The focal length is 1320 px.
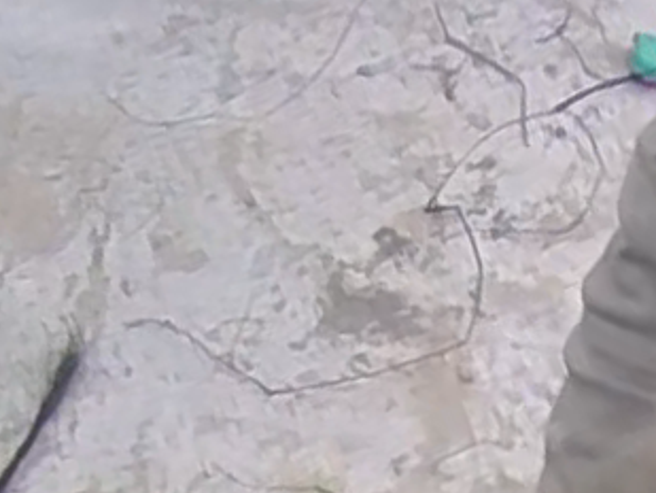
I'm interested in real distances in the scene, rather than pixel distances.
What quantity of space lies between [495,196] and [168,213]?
0.47 meters

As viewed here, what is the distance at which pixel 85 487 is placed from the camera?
1.59 m

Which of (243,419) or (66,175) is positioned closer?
(243,419)

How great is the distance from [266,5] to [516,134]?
480 millimetres

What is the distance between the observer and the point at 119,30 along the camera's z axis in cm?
212.7

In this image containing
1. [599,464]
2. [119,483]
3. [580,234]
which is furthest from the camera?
[580,234]

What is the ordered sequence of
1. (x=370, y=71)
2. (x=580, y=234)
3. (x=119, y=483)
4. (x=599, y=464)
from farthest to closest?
(x=370, y=71)
(x=580, y=234)
(x=119, y=483)
(x=599, y=464)

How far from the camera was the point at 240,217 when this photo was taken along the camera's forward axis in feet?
6.15

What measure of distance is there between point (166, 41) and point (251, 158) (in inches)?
11.66

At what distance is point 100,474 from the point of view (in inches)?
63.05

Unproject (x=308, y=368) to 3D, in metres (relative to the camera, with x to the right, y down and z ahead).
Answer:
(-0.025, 0.158, 1.706)

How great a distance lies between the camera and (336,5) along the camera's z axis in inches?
85.97

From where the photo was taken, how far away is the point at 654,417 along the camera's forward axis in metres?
0.40

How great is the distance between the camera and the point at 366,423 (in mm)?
1654

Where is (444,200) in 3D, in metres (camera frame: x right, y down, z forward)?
(0.167, -0.065, 1.904)

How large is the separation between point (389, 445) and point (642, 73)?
0.77m

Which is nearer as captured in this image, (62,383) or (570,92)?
(62,383)

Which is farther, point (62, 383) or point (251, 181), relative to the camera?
point (251, 181)

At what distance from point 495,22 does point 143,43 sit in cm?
56.4

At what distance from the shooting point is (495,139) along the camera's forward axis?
6.488 feet

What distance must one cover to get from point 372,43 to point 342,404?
0.69 metres

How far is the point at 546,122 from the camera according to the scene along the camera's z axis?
199.0 centimetres

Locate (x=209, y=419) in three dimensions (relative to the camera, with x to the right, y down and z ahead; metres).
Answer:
(-0.150, 0.218, 1.650)
